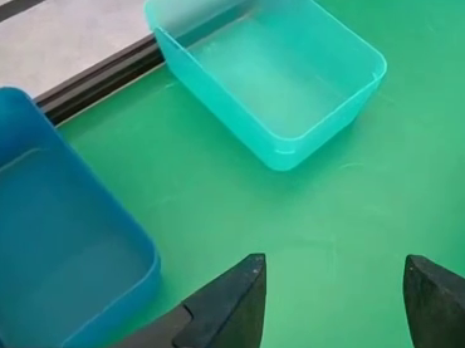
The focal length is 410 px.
In the camera view, which way is the translucent teal bin at pixel [279, 68] from the blue bin at pixel [20, 256]: left or right?
Answer:
right
For reaching the blue bin at pixel [20, 256], does the translucent teal bin at pixel [279, 68] go up or down in the picture?
Answer:
down
Can you tell me whether moving the gripper 0.1 metres forward would bring its fingertips beyond the blue bin at pixel [20, 256]?
Answer:
no
